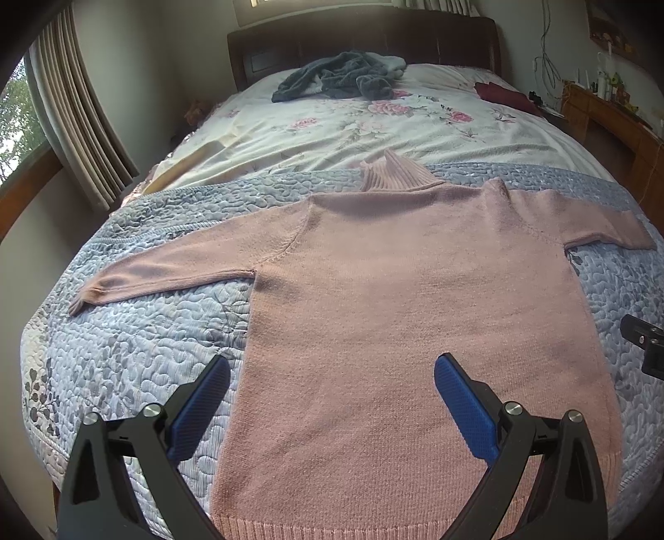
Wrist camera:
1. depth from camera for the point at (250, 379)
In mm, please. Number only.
235
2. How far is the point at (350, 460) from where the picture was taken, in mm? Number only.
178
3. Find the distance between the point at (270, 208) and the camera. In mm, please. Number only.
441
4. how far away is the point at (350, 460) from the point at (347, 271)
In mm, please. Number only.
222
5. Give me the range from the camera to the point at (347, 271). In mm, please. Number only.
327
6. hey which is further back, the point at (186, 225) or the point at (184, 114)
point at (184, 114)
